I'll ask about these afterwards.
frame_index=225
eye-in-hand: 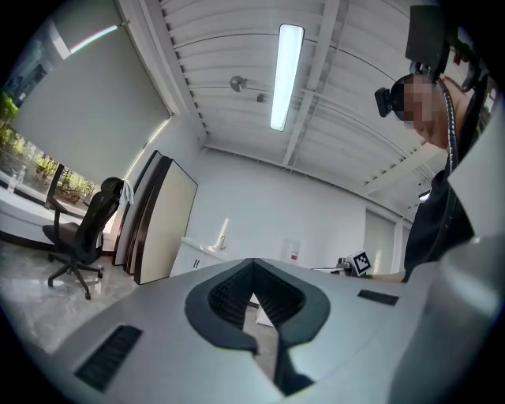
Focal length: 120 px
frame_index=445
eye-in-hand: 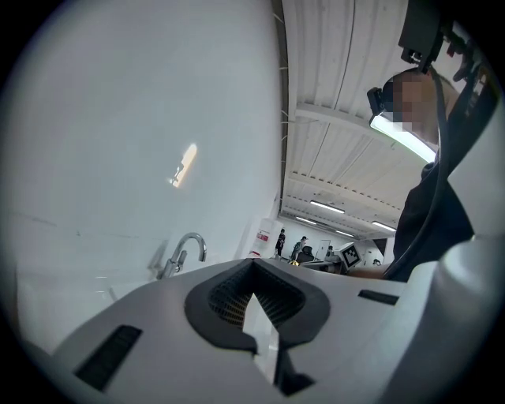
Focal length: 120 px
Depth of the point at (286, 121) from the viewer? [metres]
1.6 m

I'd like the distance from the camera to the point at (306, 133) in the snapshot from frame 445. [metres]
1.9 m

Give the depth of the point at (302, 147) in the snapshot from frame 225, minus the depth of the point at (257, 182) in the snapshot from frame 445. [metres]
0.6 m

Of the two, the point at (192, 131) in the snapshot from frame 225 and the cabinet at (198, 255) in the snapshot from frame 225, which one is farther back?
the point at (192, 131) in the snapshot from frame 225

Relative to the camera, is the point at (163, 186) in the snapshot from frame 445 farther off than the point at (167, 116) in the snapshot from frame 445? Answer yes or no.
yes

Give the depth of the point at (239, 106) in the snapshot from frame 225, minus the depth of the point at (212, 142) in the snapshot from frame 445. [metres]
1.1 m

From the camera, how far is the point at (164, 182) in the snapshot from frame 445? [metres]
0.4 m

